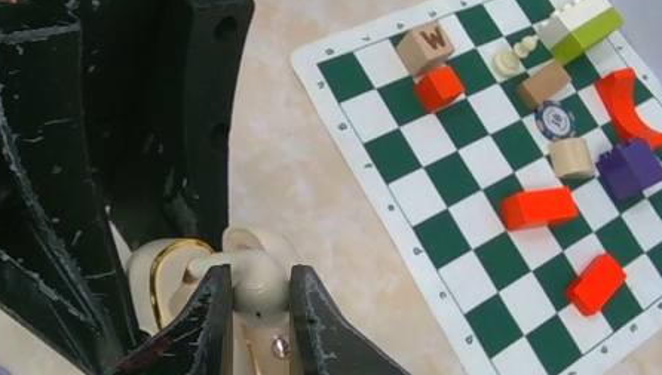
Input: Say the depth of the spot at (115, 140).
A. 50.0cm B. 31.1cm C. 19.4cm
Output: C. 19.4cm
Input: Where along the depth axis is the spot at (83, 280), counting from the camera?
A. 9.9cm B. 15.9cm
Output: B. 15.9cm
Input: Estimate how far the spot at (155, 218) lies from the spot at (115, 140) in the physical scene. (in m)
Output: 0.027m
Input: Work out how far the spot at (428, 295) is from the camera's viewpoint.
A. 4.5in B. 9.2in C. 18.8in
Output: C. 18.8in
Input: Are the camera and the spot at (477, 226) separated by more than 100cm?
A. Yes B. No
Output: B. No
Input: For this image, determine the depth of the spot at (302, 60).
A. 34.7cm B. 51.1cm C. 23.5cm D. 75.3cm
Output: B. 51.1cm
